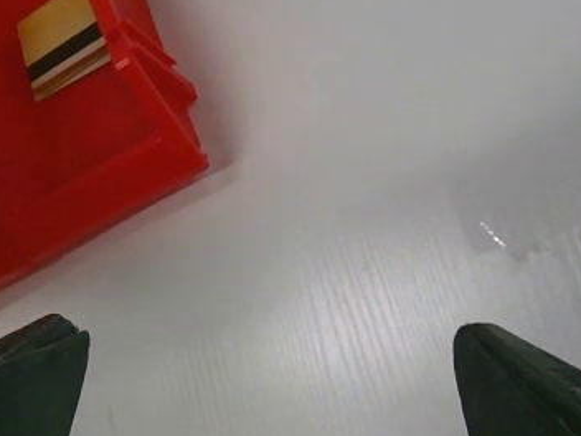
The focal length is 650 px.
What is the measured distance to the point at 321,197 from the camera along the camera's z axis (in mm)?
333

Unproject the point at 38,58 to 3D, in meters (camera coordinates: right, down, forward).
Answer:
(-0.161, -0.101, 0.415)

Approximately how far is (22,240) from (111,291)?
0.056 m

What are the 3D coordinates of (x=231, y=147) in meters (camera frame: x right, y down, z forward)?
(-0.032, -0.038, 0.358)

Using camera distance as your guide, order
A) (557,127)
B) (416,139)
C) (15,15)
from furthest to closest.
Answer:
(15,15), (416,139), (557,127)

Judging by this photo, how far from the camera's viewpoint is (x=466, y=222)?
11.98 inches

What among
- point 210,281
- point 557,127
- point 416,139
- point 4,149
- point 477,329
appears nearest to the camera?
point 477,329

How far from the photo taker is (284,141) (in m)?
0.347

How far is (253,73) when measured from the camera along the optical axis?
14.29 inches

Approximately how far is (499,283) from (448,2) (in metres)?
0.143

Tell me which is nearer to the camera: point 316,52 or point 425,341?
point 425,341

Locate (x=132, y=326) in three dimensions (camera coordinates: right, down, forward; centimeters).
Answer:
(-8.8, 6.0, 35.7)

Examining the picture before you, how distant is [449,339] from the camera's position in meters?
0.296

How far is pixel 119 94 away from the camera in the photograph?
0.394m

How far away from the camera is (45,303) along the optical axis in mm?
382

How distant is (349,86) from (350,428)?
0.172 m

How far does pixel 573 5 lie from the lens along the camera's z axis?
1.010 feet

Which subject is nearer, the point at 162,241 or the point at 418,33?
the point at 418,33

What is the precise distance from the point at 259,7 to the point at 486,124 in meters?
0.145

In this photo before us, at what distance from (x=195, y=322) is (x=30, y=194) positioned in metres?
0.128

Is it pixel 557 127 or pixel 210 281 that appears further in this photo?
pixel 210 281

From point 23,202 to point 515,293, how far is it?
268 mm

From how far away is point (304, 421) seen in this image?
12.26 inches
